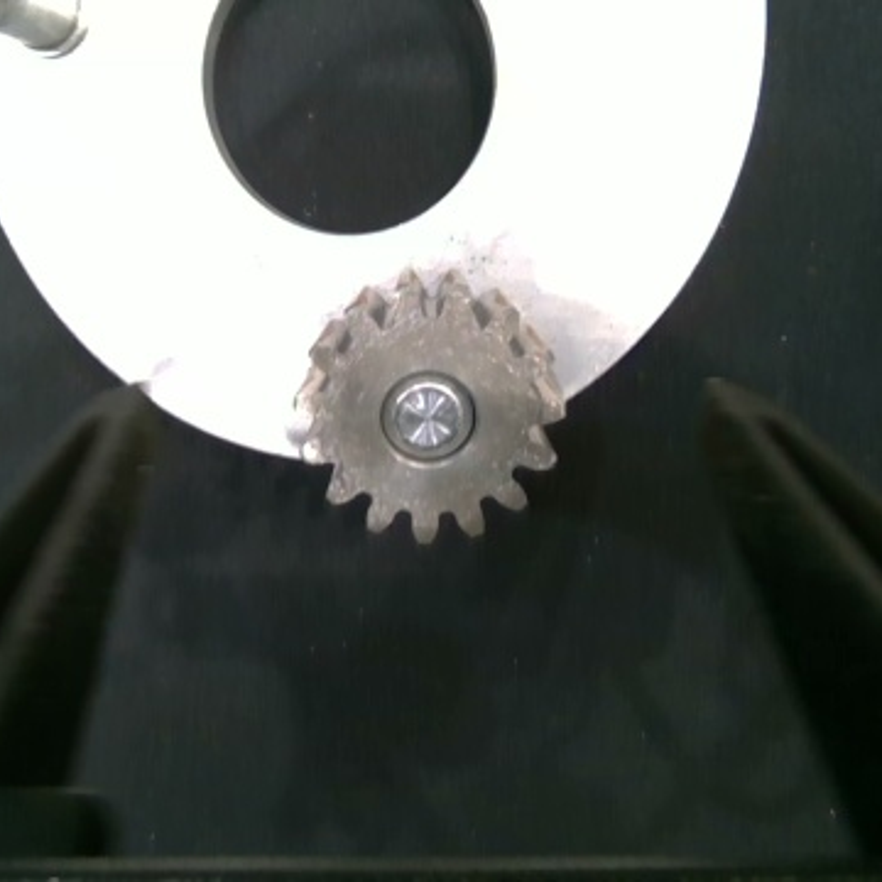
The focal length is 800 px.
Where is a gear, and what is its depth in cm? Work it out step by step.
Pixel: (429, 395)
Edge pixels: (332, 502), (524, 323)
Span in the image = sqrt((524 - 332)^2 + (502 - 323)^2) = 262 px
True span ≈ 4.0 cm
Depth = focal length * true span / span in the image = 800 * 4.0 / 262 = 12.2 cm
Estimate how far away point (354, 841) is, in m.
0.195
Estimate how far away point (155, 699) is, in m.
0.187
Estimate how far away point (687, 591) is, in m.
0.167
